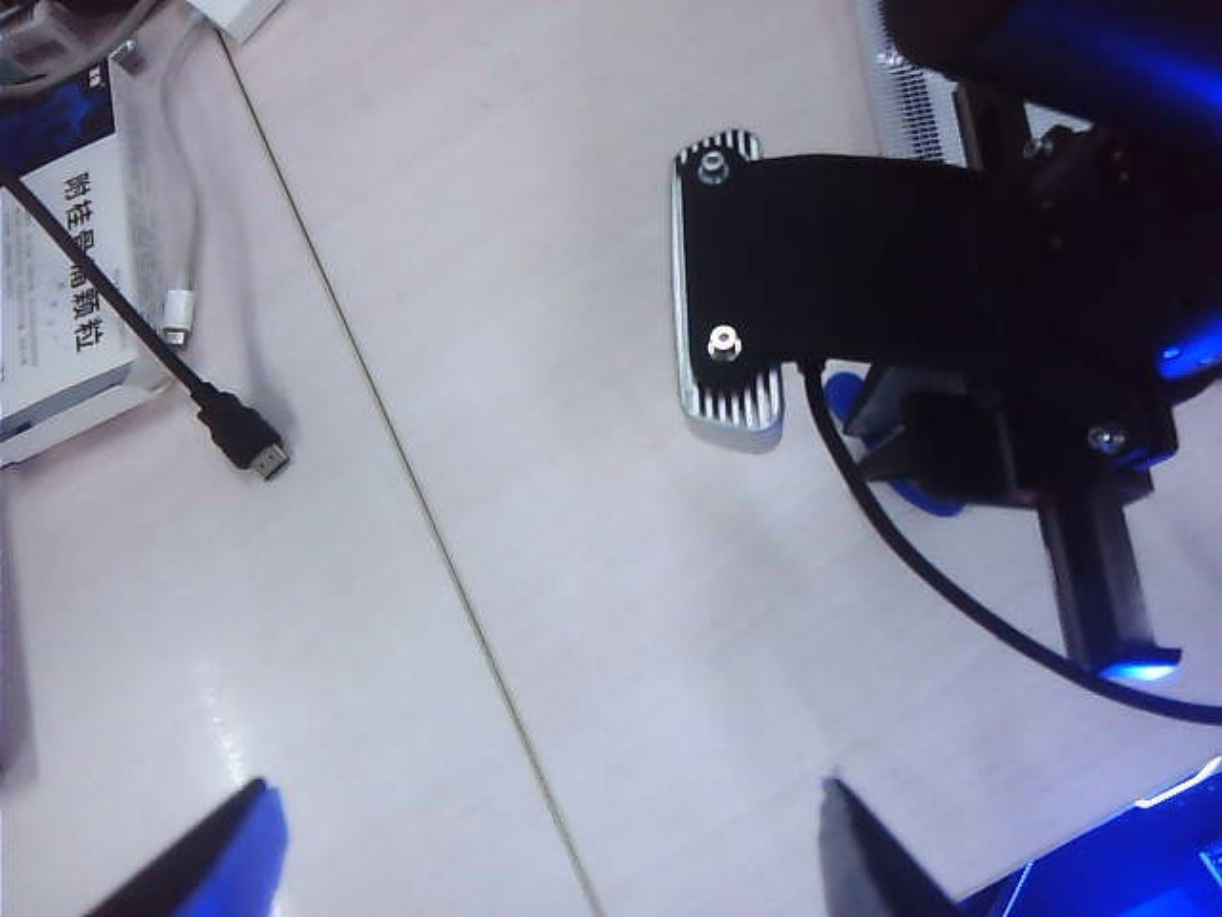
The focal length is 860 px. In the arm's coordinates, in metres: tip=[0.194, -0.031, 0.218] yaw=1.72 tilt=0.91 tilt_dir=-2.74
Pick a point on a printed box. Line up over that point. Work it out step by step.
Printed box: at (67, 287)
Where the gripper would land: (782, 800)
Offset right in the picture ≈ -0.300 m
Offset up in the picture ≈ 0.206 m
Picture right, in the arm's axes = (cos(yaw), sin(yaw)) = (cos(1.72), sin(1.72)) = (-0.149, 0.989)
Picture up, in the arm's axes = (-sin(yaw), cos(yaw)) = (-0.989, -0.149)
Move = offset right × picture right + offset up × picture up = -0.300 × (-0.149, 0.989) + 0.206 × (-0.989, -0.149) = (-0.159, -0.327) m
Target = tip + move = (0.194, -0.031) + (-0.159, -0.327) = (0.035, -0.358) m
Length of the move = √((-0.159)² + (-0.327)²) = 0.364 m
Lined up already (within 0.02 m)? 0.364 ≥ 0.02, so no
